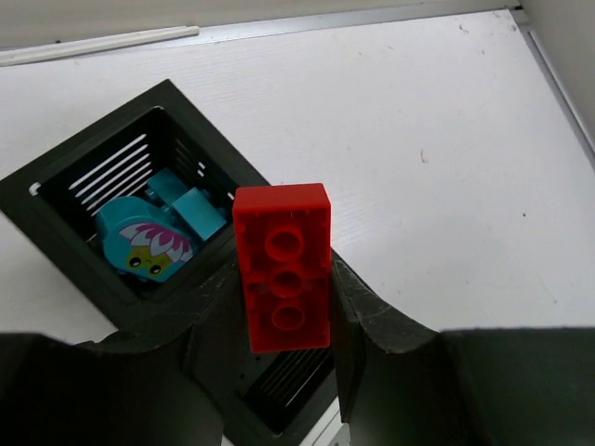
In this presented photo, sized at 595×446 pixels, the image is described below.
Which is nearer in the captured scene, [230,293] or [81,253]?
[230,293]

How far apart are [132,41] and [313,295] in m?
0.34

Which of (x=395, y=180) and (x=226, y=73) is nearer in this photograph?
(x=226, y=73)

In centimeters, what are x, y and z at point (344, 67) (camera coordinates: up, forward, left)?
(18.2, 41.0, -5.0)

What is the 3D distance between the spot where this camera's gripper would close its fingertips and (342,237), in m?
0.21

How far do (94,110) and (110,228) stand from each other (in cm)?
16.1

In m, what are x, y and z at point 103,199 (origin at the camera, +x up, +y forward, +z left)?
(0.019, 0.233, 0.127)

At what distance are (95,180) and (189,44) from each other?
0.762 feet

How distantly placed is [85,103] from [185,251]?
18.2cm

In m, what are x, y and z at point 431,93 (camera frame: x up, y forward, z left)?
(0.164, 0.440, -0.160)

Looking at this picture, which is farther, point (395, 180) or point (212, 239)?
point (395, 180)

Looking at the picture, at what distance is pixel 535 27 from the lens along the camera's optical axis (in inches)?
22.66

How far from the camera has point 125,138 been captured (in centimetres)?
19.5

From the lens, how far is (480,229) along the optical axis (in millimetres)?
410

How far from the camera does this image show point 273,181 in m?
0.35

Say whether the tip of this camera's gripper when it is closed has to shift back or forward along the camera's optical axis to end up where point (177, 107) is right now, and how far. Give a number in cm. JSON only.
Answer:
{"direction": "forward", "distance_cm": 5.0}

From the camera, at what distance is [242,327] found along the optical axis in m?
0.13

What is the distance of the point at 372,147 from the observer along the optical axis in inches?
15.45

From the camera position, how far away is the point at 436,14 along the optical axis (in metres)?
0.48

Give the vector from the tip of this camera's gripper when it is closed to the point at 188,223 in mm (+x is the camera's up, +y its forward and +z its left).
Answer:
(19, 77, 64)

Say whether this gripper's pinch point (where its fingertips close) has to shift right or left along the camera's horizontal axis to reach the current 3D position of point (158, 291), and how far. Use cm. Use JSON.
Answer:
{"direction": "left", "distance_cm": 6.1}

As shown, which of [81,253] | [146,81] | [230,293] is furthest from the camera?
[146,81]

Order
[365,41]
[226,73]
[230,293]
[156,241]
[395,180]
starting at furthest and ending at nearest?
[365,41]
[395,180]
[226,73]
[156,241]
[230,293]

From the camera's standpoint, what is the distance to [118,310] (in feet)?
0.55

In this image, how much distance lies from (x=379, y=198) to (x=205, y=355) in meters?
0.32

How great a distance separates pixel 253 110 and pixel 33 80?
188mm

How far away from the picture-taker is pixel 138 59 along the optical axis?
1.112 feet
